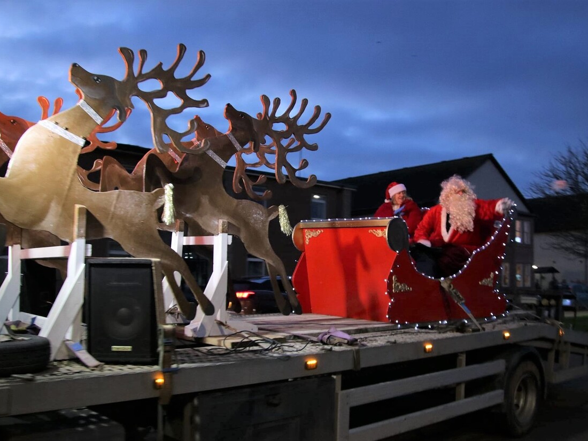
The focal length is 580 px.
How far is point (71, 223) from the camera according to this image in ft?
12.7

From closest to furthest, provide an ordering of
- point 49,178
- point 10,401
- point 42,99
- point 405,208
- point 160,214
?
point 10,401
point 49,178
point 160,214
point 42,99
point 405,208

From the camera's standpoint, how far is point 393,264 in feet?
17.8

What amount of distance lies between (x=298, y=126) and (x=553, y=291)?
4093 mm

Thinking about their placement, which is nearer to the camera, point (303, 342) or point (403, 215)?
point (303, 342)

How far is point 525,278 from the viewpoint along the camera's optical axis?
35148 mm

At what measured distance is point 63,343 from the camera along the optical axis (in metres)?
3.45

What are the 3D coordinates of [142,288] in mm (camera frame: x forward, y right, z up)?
(3358, -873, -392)

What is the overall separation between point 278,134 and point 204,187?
39.0 inches

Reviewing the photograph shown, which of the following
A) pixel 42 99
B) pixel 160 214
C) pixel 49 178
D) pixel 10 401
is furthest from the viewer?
pixel 42 99

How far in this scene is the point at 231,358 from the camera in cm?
357

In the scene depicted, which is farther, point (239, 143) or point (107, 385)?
point (239, 143)

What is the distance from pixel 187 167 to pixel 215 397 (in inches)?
87.6

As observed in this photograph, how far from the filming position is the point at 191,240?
5229mm

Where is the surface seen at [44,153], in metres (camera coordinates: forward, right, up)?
(3.92, -1.69, 0.45)

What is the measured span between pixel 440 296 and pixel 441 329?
0.44 m

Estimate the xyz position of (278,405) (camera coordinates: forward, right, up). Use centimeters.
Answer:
(362, -10, -116)

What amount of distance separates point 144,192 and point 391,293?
2.44 m

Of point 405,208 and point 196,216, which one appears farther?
point 405,208

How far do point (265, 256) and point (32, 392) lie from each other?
274 cm

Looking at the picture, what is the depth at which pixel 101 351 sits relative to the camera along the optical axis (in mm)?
3321

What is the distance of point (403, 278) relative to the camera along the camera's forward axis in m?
5.51

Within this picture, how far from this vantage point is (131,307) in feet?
11.0
